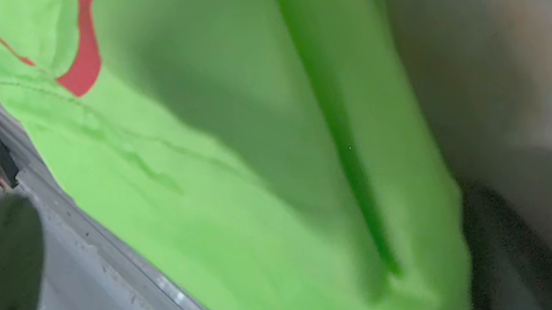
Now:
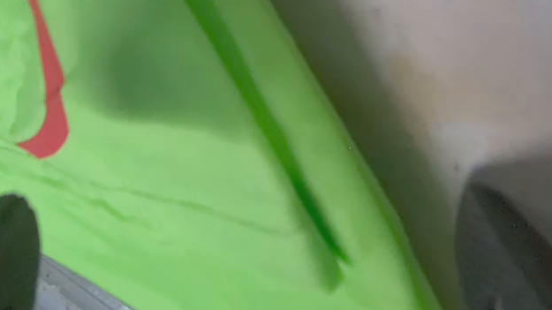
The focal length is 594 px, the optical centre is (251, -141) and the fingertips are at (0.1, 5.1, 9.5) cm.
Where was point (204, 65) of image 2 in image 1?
out of view
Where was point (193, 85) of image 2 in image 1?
[233, 7]
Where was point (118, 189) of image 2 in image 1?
[151, 139]
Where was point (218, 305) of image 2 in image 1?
[256, 283]
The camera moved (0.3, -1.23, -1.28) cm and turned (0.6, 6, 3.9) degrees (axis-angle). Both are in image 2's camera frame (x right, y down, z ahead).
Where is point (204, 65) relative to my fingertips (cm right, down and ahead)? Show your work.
Match in image 1: out of view, so can't triangulate
Estimated depth ≈ 9.2 cm
Right of the camera ≈ -0.7 cm
Down from the camera ≈ 3.0 cm
From the fingertips = (right, down, depth) − fingertips = (-0.7, 3.0, 9.2) − (0.1, 5.1, 9.5) = (-0.8, -2.1, -0.3) cm
If I closed now, would that point be between the fingertips? no
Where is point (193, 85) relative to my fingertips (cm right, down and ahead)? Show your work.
Match in image 1: (233, 7)
Lens distortion: small, but non-square pixels can throw off triangulation
Estimated depth ≈ 9.5 cm
Right of the camera ≈ -0.9 cm
Down from the camera ≈ 3.4 cm
From the fingertips = (right, down, depth) − fingertips = (-0.9, 3.4, 9.5) − (0.1, 5.1, 9.5) = (-1.0, -1.7, 0.0) cm
If I closed now, would that point be between the fingertips? maybe
